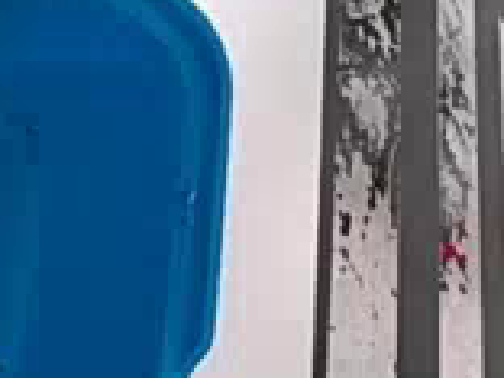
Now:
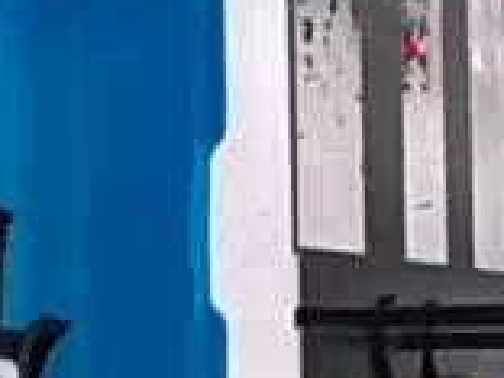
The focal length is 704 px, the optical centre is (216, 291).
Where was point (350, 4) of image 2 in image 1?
[389, 202]
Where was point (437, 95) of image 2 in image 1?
[475, 297]
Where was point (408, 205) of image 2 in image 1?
out of view
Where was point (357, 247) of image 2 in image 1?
out of view
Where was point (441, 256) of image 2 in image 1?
out of view
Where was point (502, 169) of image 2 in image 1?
out of view
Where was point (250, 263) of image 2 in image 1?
out of view
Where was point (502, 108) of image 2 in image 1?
out of view
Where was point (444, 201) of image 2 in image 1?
out of view
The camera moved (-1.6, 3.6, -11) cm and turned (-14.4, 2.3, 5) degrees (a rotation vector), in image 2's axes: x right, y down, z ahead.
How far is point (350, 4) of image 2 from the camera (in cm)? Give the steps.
Same point in image 1: (389, 202)
Lens distortion: small
Corrected for the turn = (389, 202) rotated by (14.4, -2.3, -5) degrees = (353, -1)
Disparity in y = -1 - 4 = -5 px, too small to triangulate
Depth by eye ~ 228.0 cm
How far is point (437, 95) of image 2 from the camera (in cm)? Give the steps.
Same point in image 1: (475, 297)
Lens distortion: small
Corrected for the turn = (475, 297) rotated by (14.4, -2.3, -5) degrees = (443, 96)
Disparity in x = 443 - 437 = 6 px, too small to triangulate
Depth by eye ~ 286.1 cm
